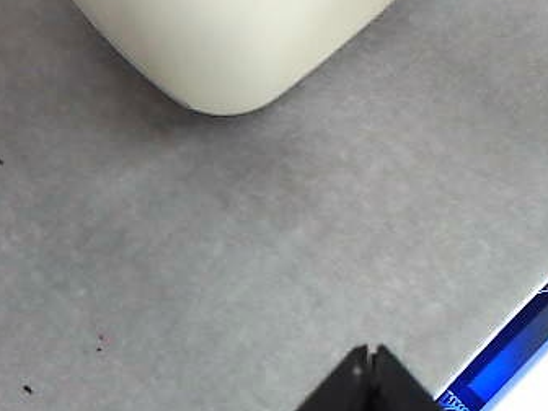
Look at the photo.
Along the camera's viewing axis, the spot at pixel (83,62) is 0.43 meters out.
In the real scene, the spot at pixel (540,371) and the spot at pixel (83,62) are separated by 0.31 meters, point to point.
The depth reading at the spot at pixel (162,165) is 0.42 meters.
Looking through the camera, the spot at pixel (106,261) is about 0.41 meters away.
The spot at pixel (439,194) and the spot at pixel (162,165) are 0.16 meters apart.
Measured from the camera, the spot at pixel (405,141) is 0.42 meters away.
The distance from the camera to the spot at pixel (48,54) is 0.44 meters.
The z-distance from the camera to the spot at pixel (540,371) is 0.40 meters.
